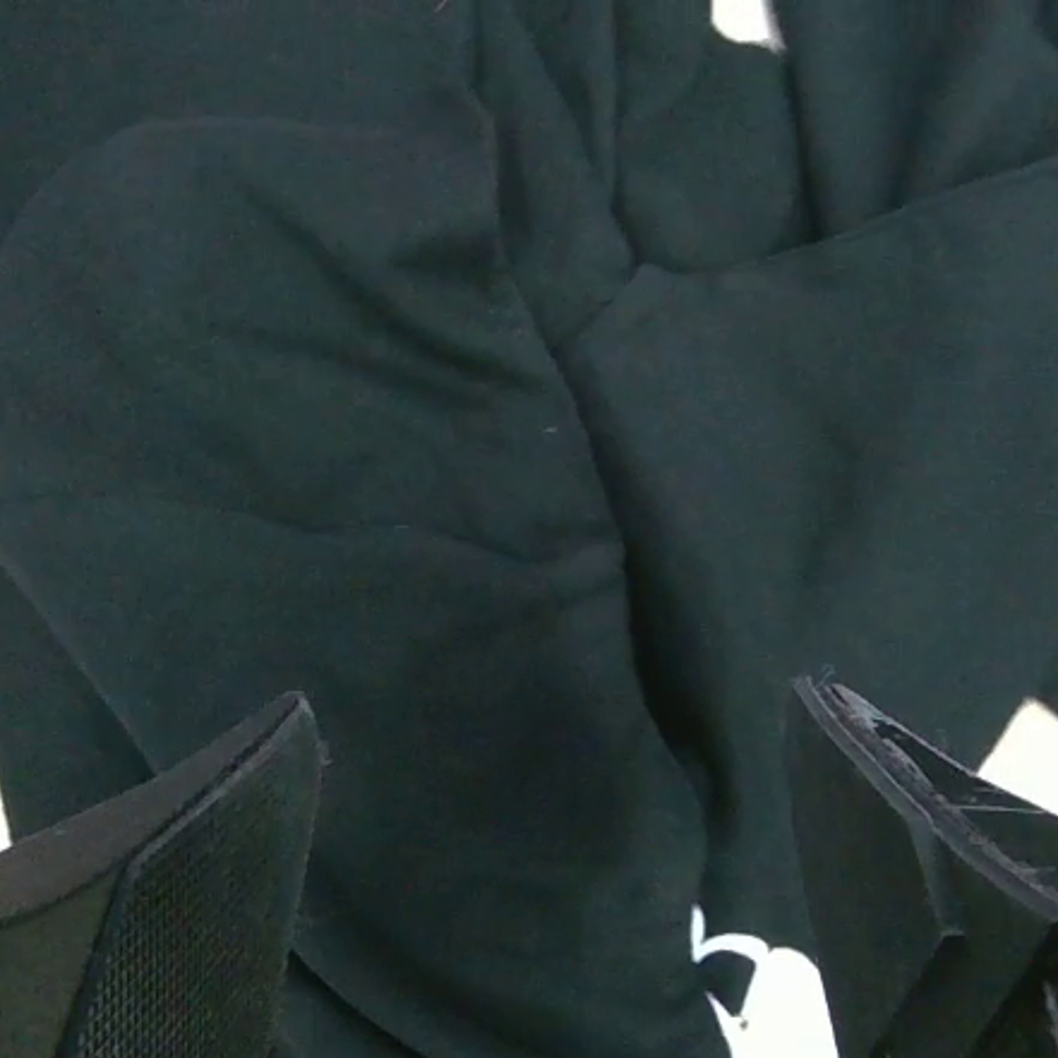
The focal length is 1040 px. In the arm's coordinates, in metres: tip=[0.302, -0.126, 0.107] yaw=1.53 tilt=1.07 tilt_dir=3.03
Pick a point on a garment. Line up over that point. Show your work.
Garment: pixel (507, 370)
Spot straight below the gripper: (522, 730)
Error right in the picture ≈ -0.004 m
Error up in the picture ≈ 0.078 m
Picture right, in the arm's axes = (cos(yaw), sin(yaw)) = (cos(1.53), sin(1.53)) = (0.041, 0.999)
Picture up, in the arm's axes = (-sin(yaw), cos(yaw)) = (-0.999, 0.041)
Move = error right × picture right + error up × picture up = -0.004 × (0.041, 0.999) + 0.078 × (-0.999, 0.041) = (-0.078, -0.001) m
Goal = tip + move = (0.302, -0.126) + (-0.078, -0.001) = (0.224, -0.127) m
Distance to move = √((-0.078)² + (-0.001)²) = 0.078 m
Lined up already (within 0.02 m)? 0.078 ≥ 0.02, so no
